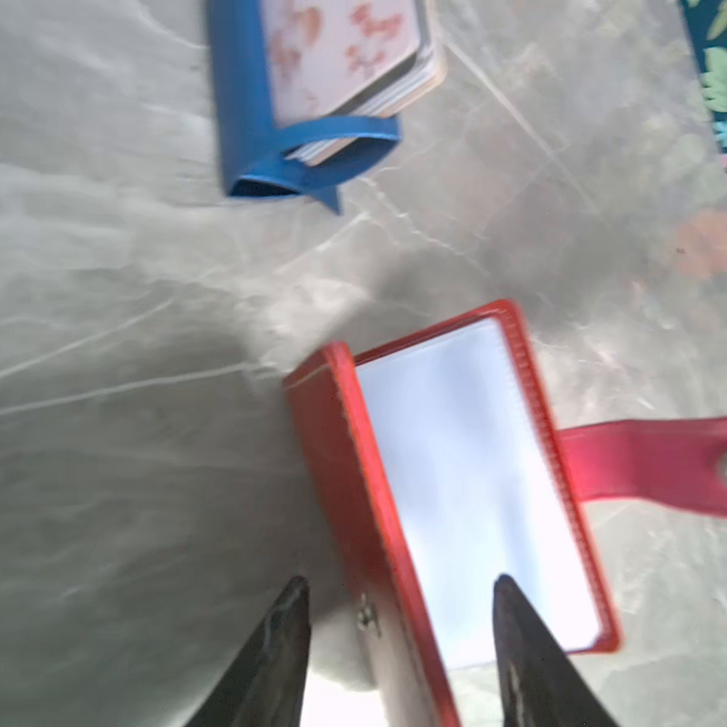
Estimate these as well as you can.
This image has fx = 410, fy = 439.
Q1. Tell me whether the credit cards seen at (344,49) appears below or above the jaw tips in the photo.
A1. above

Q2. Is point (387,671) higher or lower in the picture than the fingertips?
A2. lower

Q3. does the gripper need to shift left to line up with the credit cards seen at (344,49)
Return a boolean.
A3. true

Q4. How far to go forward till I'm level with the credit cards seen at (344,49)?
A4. 8 centimetres

